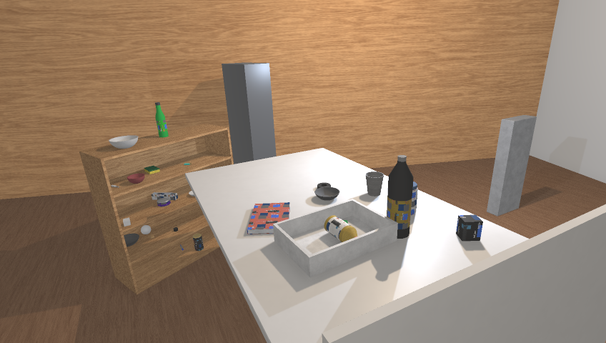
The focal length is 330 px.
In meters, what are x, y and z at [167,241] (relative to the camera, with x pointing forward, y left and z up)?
(2.233, 0.926, -0.481)

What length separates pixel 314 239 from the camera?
1.247 metres

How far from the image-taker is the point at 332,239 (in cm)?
124.2

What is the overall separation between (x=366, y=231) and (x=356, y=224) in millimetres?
64

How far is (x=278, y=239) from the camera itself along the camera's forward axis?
120.9 centimetres

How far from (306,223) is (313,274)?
0.924 ft

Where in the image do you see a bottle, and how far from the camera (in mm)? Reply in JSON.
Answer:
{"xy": [400, 196], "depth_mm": 1171}

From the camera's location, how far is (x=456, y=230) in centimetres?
123.8

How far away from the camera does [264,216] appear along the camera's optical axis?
55.24 inches

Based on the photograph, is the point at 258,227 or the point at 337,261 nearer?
the point at 337,261

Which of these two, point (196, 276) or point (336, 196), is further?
point (196, 276)

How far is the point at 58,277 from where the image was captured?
7.559 ft

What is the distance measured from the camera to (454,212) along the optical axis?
4.602ft

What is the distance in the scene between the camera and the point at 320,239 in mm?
1241

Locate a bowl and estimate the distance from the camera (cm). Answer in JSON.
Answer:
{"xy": [326, 193], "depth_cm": 163.4}

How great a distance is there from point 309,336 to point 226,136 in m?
1.878

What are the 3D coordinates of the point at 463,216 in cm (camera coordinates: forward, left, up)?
(120.7, -59.3, -16.5)

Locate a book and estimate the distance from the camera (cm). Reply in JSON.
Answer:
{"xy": [267, 217], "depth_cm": 138.9}

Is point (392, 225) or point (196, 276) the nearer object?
point (392, 225)

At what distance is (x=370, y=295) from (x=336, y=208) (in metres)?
0.457
